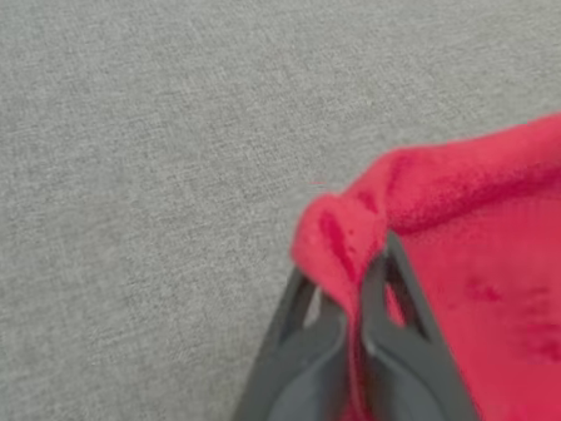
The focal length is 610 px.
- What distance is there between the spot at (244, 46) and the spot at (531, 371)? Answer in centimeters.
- Between the spot at (244, 46) and the spot at (531, 371), the distance is 16.9 centimetres.
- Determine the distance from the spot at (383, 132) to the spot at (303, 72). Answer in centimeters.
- distance from the spot at (383, 132) to the spot at (303, 72) is roughly 4.4 centimetres
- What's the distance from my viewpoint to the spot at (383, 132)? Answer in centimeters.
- From where the picture was taken, the spot at (383, 132) is about 23.3 centimetres away.
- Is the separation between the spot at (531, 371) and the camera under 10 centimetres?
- no
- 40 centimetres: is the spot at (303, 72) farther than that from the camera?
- no
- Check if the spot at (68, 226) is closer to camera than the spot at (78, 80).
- yes
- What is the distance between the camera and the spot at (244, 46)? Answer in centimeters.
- The camera is separated from the spot at (244, 46) by 26.0 centimetres.
